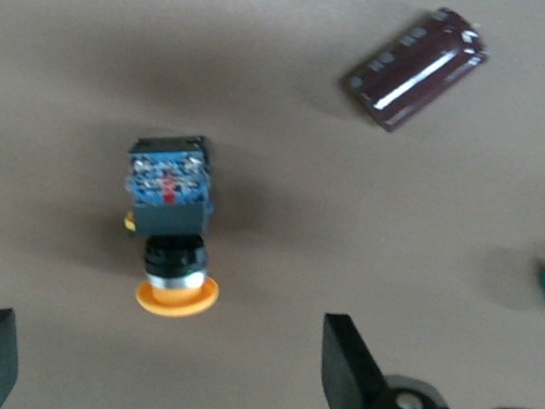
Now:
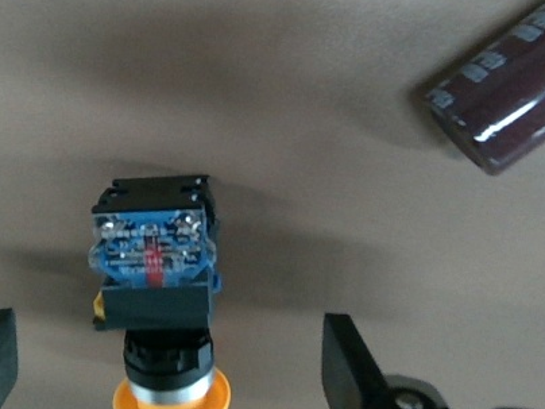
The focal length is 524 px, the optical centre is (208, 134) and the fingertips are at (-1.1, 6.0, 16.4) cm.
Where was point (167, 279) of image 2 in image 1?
[177, 199]
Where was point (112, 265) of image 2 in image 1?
[141, 189]
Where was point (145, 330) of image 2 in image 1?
[161, 235]
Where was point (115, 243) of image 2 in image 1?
[143, 174]
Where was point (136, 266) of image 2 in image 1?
[157, 190]
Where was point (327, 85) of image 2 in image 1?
[283, 76]
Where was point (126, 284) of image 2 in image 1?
[149, 202]
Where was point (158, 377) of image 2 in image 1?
[168, 268]
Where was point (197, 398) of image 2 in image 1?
[195, 287]
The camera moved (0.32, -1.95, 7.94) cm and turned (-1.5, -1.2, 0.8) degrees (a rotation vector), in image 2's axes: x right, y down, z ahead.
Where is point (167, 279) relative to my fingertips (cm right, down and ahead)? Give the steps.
Match in image 1: (177, 199)
Lens distortion: small
Without the rotation = (177, 199) rotated by (1.5, 1.2, -0.8) degrees = (189, 185)
Shift in y = 185 − 279 = -94 px
Pixels from centre = 185 − 134 = 51 px
Depth = (focal length × move down − pixels from centre × move ahead) / shift = (524 × (-1.95) − 51 × 7.94) / (-94) = (-1021.8 − 404.94) / (-94) = -1426.74 / (-94) = 15.2 cm
Right of the camera = (x − centre x) × depth / focal length = (167 − 208) × 15.2 / 524 = -1.2 cm
Down from the camera = (y − centre y) × depth / focal length = (279 − 134) × 15.2 / 524 = 4.2 cm
Offset = (right, down, depth) − fingertips = (-1.2, 4.2, 15.2) − (-1.1, 6.0, 16.4) = (-0.1, -1.8, -1.2) cm
If I closed now, would that point be between the fingertips? no
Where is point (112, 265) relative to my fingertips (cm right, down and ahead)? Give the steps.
Match in image 1: (141, 189)
Lens distortion: small
Without the rotation = (141, 189) rotated by (1.5, 1.2, -0.8) degrees = (153, 176)
Shift in y = 176 − 265 = -89 px
Pixels from centre = 176 − 134 = 42 px
Depth = (focal length × move down − pixels from centre × move ahead) / shift = (524 × (-1.95) − 42 × 7.94) / (-89) = (-1021.8 − 333.48) / (-89) = -1355.28 / (-89) = 15.2 cm
Right of the camera = (x − centre x) × depth / focal length = (112 − 208) × 15.2 / 524 = -2.8 cm
Down from the camera = (y − centre y) × depth / focal length = (265 − 134) × 15.2 / 524 = 3.8 cm
Offset = (right, down, depth) − fingertips = (-2.8, 3.8, 15.2) − (-1.1, 6.0, 16.4) = (-1.7, -2.2, -1.2) cm
If I closed now, would that point be between the fingertips? no
